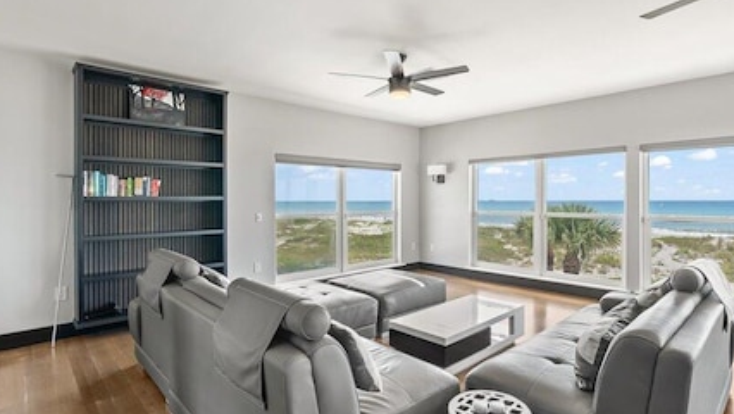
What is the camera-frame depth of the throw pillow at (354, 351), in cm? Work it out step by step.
Edge pixels: (333, 319), (371, 392)
Real size parallel to the image plane ≈ 36.0 cm
Apparent size = √((371 − 333)² + (392 − 319)²) = 82 px
Focal length ≈ 410 px
Depth = focal length × real size / apparent size = 410 × 36.0 / 82 = 180.0 cm
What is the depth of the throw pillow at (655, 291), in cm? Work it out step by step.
Edge pixels: (638, 305), (671, 279)
Real size parallel to the image plane ≈ 22.0 cm
Apparent size = √((671 − 638)² + (305 − 279)²) = 42 px
Depth = focal length × real size / apparent size = 410 × 22.0 / 42 = 214.8 cm
